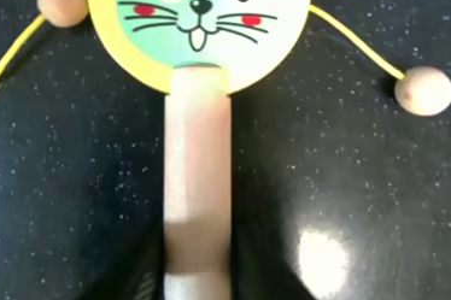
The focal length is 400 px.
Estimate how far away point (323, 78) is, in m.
0.100
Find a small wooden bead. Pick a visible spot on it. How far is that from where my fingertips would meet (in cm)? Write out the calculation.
Where the fingertips would meet: pixel (199, 228), depth ≈ 9.9 cm
Small wooden bead: pixel (62, 0), depth ≈ 8.6 cm
Ahead = object depth - fingertip depth = 8.6 - 9.9 = -1.3 cm
Right of the fingertips ≈ -3.0 cm
Down from the fingertips ≈ -5.4 cm
Distance = sqrt(ahead^2 + right^2 + down^2) = sqrt((-1.3)^2 + (-3.0)^2 + (-5.4)^2) = 6.3 cm
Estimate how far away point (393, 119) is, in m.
0.100
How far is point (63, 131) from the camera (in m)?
0.099
